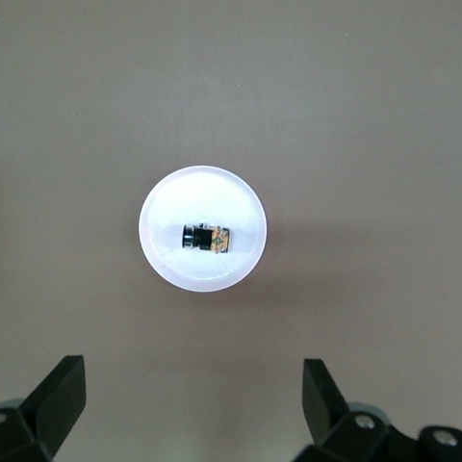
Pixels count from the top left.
Judging by the image, how wide do you think the plate is?
A) 7 in B) 4 in
=> A
Find the depth of the switch.
A) 5 in B) 13 in C) 21 in D) 8 in
=> C
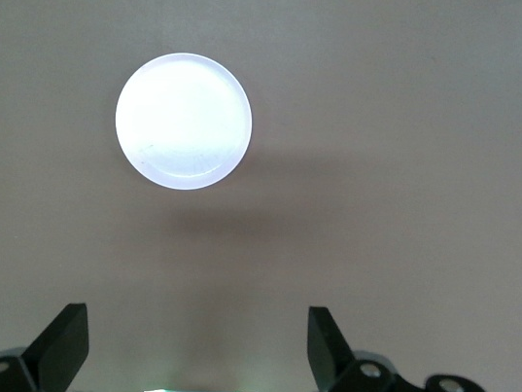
Judging by the image, how wide do you think the white plate is?
A) 7 in B) 28 in C) 14 in D) 4 in
=> A
Find the depth of the white plate.
A) 56 in B) 21 in C) 34 in
=> B
